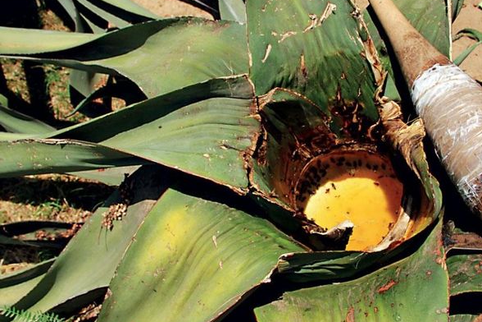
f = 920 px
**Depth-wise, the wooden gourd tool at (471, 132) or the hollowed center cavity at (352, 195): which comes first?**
Looks like the wooden gourd tool.

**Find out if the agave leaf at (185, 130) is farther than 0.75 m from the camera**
yes

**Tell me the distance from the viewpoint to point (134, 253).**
The camera is 1.73 m from point (134, 253).

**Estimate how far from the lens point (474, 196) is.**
Approximately 1.67 m.

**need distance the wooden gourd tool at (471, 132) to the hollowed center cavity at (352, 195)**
roughly 0.44 m

